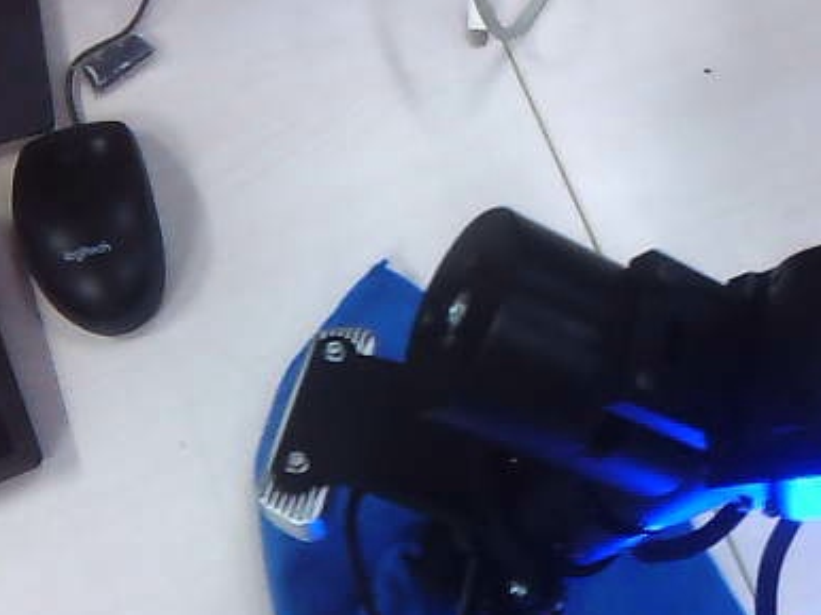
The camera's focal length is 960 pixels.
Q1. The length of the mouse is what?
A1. 4.1 inches

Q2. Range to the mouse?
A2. 17.5 inches

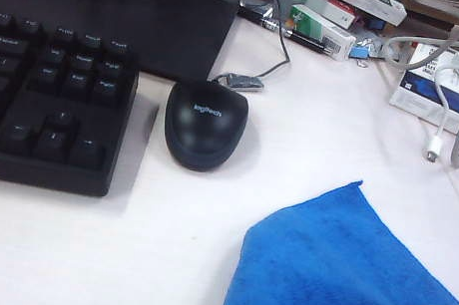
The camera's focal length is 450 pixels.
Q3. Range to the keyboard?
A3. 11.2 inches

